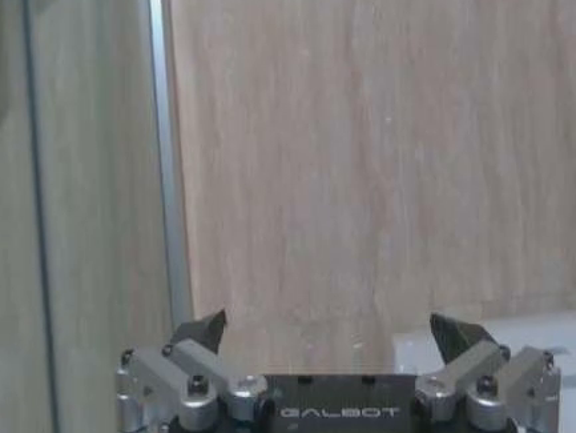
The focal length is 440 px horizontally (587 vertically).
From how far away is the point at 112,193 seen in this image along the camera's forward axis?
673 millimetres

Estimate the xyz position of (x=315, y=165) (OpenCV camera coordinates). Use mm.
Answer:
(52, -71, 816)

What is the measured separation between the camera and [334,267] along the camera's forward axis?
0.806m

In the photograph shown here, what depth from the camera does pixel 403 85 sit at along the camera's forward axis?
0.806 metres

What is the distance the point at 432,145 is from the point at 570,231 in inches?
10.85

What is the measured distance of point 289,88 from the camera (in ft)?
2.702

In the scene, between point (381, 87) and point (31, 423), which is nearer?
point (31, 423)

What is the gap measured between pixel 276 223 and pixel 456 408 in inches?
27.74

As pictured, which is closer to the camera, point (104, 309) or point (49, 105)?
point (49, 105)

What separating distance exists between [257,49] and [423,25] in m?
0.323

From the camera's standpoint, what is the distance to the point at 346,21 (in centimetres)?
81.7

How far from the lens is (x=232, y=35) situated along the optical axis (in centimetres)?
83.5

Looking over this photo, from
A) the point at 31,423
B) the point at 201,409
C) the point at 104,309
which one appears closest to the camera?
the point at 201,409

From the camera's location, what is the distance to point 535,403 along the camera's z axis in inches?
5.33

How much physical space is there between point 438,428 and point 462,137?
755 millimetres

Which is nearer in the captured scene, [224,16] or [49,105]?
[49,105]

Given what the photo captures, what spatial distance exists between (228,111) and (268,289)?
26.7 cm

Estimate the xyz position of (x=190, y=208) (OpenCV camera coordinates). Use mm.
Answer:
(-185, -11, 832)

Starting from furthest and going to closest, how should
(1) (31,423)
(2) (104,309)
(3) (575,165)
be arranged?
(3) (575,165) > (2) (104,309) > (1) (31,423)

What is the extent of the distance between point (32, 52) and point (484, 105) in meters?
0.721

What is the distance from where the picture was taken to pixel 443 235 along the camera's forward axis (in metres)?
0.790

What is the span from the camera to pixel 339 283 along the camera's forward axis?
80.4cm

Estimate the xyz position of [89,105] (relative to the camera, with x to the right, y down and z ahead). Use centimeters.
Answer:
(-27.5, -11.5, 60.6)
